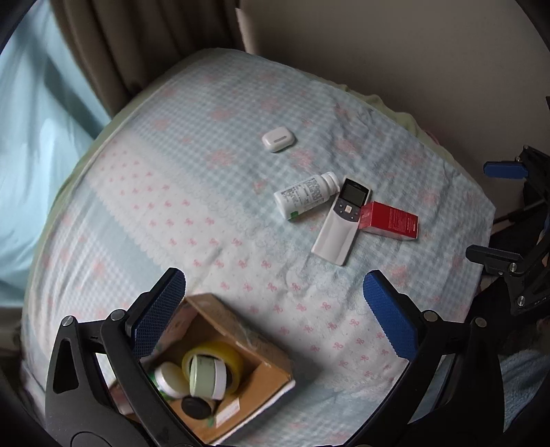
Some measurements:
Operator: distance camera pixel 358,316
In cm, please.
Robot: 30.5 centimetres
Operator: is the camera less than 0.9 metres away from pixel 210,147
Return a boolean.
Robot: True
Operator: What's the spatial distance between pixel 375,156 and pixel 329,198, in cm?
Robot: 15.5 centimetres
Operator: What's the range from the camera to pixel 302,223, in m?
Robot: 0.359 metres
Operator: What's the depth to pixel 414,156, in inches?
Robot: 15.6 inches
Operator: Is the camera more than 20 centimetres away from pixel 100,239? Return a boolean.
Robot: True
